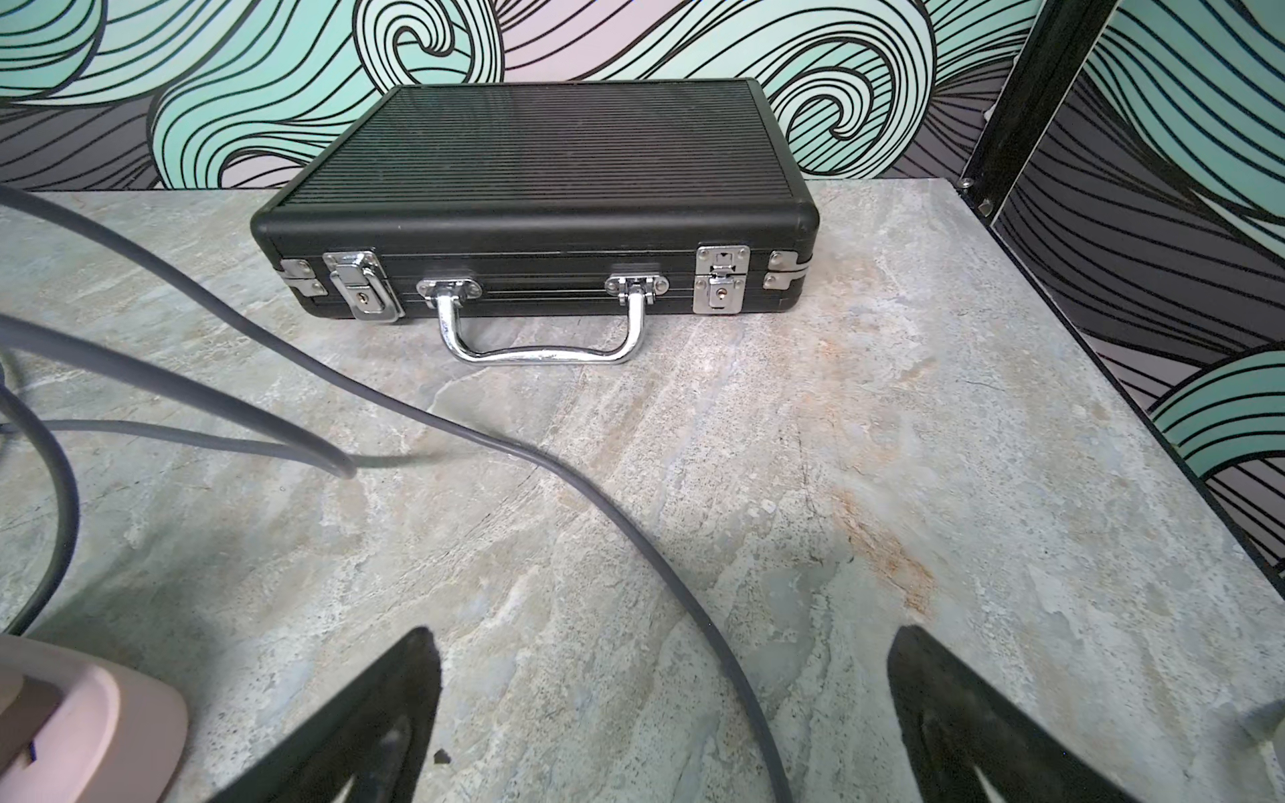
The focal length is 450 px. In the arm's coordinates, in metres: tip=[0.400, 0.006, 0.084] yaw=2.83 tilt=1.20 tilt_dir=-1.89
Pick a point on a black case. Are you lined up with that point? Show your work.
Black case: pixel (529, 188)
Going straight down, the gripper lands at: (650, 724)
Gap right in the image ≈ -0.072 m
Gap up in the image ≈ 0.225 m
Image right, in the arm's axes = (cos(yaw), sin(yaw)) = (cos(2.83), sin(2.83)) = (-0.952, 0.307)
Image up, in the arm's axes = (-sin(yaw), cos(yaw)) = (-0.307, -0.952)
Move = gap right · image right + gap up · image up = -0.072 · (-0.952, 0.307) + 0.225 · (-0.307, -0.952) = (-0.001, -0.236) m
Goal = tip + move = (0.400, 0.006) + (-0.001, -0.236) = (0.399, -0.230) m
Distance to move = √((-0.001)² + (-0.236)²) = 0.236 m
Lined up (within 0.02 m)? 0.236 ≥ 0.02, so no
